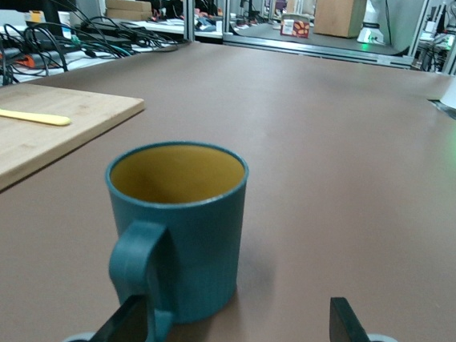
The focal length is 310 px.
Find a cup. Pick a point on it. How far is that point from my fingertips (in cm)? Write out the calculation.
Where the fingertips would meet: at (239, 301), depth ~ 16.4 cm
Cup: at (177, 192), depth ~ 22.4 cm
Ahead = object depth - fingertip depth = 22.4 - 16.4 = 6.0 cm
Right of the fingertips ~ -4.8 cm
Down from the fingertips ~ -5.6 cm
Total distance = sqrt(ahead**2 + right**2 + down**2) = sqrt(6.0**2 + (-4.8)**2 + (-5.6)**2) = 9.5 cm
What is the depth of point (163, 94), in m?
0.644
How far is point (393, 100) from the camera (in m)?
0.799
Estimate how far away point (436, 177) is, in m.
0.416
